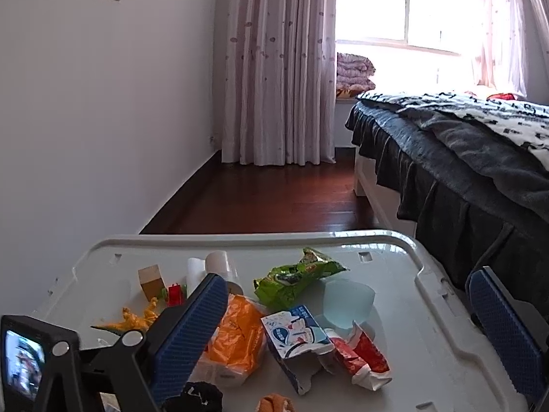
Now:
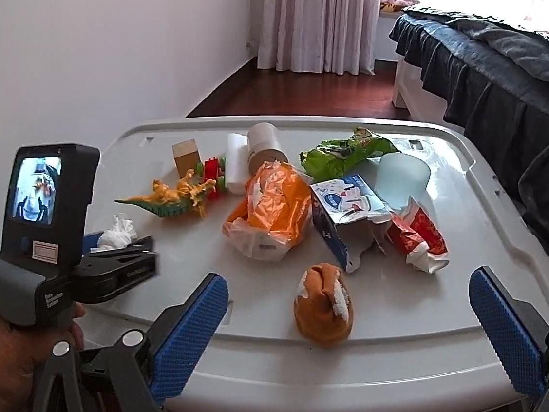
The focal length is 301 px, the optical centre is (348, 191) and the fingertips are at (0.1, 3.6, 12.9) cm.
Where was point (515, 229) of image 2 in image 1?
[462, 331]
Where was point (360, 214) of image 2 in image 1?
[304, 347]
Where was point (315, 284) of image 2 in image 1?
out of view
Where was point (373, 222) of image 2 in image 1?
[317, 353]
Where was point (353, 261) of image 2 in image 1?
[303, 385]
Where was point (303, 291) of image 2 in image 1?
out of view
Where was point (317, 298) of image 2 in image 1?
out of view
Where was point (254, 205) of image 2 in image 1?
[212, 340]
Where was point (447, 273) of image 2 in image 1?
[392, 386]
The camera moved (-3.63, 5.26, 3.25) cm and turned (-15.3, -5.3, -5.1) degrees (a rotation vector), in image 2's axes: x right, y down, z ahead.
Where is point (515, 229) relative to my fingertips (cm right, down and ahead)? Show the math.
In image 1: (462, 331)
Lens distortion: too large to triangulate
Depth ≈ 31.3 cm
Right of the camera ≈ 19.6 cm
Down from the camera ≈ 4.5 cm
Offset = (right, down, depth) − fingertips = (19.6, 4.5, 31.3) − (0.1, 3.6, 12.9) = (19.5, 0.9, 18.4) cm
Between the fingers? no
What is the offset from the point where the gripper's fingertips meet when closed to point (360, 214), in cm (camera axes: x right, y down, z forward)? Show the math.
In image 1: (304, 347)
Lens distortion: too large to triangulate
Depth ≈ 25.8 cm
Right of the camera = (x − centre x) × depth ÷ focal length = (360 − 348) × 25.8 ÷ 301 = 1.0 cm
Down from the camera = (y − centre y) × depth ÷ focal length = (214 − 191) × 25.8 ÷ 301 = 2.0 cm
Offset = (right, down, depth) − fingertips = (1.0, 2.0, 25.8) − (0.1, 3.6, 12.9) = (0.9, -1.6, 12.9) cm
Between the fingers? no
